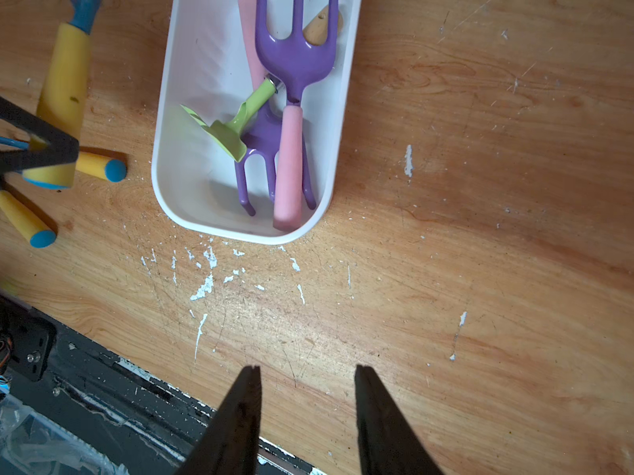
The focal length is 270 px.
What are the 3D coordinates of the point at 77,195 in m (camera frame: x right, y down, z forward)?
(-0.308, -0.051, 0.338)

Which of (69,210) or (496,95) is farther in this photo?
(69,210)

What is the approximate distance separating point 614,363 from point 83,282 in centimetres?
54.8

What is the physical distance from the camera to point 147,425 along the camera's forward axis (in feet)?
1.034

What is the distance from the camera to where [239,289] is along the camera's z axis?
0.941 ft

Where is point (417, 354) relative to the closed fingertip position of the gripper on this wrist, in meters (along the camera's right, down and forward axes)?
(0.092, 0.051, 0.151)

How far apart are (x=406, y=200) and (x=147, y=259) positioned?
0.974ft

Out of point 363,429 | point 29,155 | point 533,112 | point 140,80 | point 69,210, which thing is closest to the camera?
point 363,429

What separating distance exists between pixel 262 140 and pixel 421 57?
0.165m

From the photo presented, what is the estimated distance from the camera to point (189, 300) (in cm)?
30.1

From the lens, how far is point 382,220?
0.254m

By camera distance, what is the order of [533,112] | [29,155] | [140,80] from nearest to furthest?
1. [29,155]
2. [533,112]
3. [140,80]

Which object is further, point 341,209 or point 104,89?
point 104,89

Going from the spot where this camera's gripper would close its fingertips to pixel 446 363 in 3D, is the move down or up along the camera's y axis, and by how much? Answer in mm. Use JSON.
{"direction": "down", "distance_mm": 56}

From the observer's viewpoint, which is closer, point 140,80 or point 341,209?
point 341,209

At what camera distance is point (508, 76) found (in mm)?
231

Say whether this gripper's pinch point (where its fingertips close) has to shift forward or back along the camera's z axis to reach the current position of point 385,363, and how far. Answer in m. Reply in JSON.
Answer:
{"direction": "forward", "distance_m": 0.157}

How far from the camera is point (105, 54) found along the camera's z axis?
0.329 metres

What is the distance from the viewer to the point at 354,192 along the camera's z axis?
260mm

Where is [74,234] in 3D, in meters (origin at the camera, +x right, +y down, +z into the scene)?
(-0.311, -0.003, 0.339)

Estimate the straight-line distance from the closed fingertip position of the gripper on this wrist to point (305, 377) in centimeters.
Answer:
19.3

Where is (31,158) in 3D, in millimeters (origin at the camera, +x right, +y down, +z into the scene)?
(-182, -47, 167)

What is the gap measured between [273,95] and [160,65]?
0.549 feet

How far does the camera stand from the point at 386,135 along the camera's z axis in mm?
253

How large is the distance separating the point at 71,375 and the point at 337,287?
0.367 metres

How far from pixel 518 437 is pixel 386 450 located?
0.832ft

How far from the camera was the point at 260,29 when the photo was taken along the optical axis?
22.2 cm
